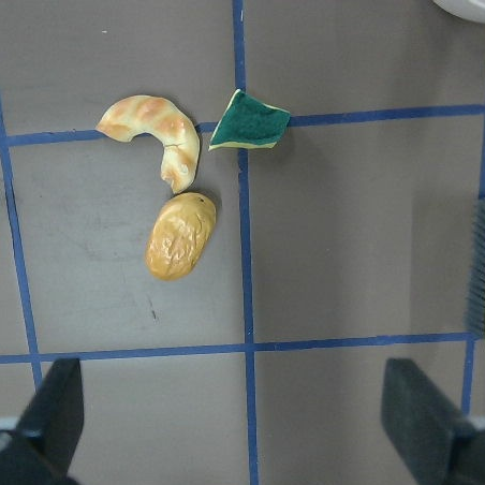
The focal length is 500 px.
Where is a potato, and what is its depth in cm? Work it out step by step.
Position in the image: (186, 220)
Edge pixels: (161, 278), (198, 193)
Apparent size = sqrt((198 - 161)**2 + (278 - 193)**2) = 93 px
True size ~ 8.7 cm
Depth = focal length * true size / apparent size = 500 * 8.7 / 93 = 46.8 cm
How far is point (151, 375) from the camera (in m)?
0.54
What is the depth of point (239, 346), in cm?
53.4
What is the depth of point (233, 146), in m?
0.47
